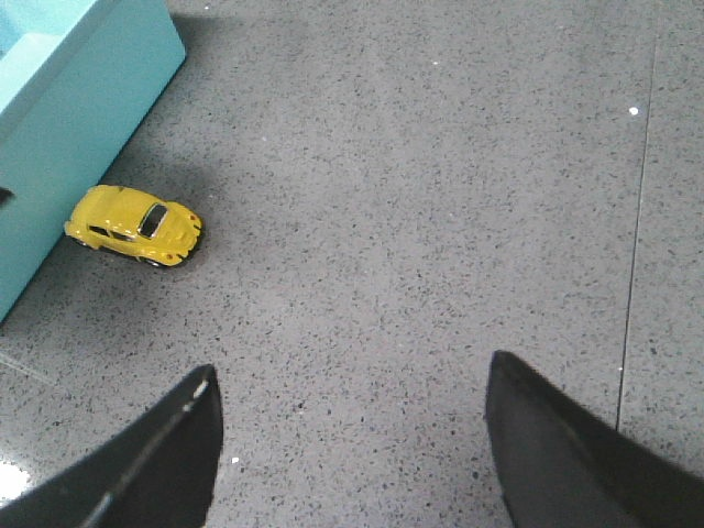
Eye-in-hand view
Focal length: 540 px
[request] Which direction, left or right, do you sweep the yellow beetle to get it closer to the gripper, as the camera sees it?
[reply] right
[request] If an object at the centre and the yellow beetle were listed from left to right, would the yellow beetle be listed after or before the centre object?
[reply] before
